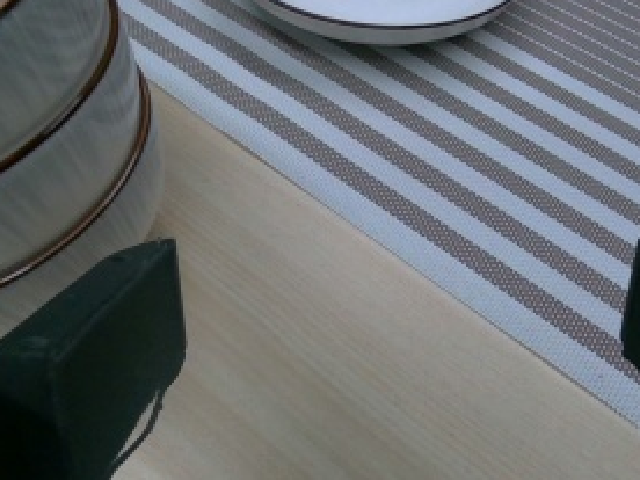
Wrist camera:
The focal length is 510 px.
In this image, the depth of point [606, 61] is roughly 27 cm.
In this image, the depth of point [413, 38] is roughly 24 cm.
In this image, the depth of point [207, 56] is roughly 26 cm.
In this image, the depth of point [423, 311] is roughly 19 cm.
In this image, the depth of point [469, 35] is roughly 27 cm.
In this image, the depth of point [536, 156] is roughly 23 cm.
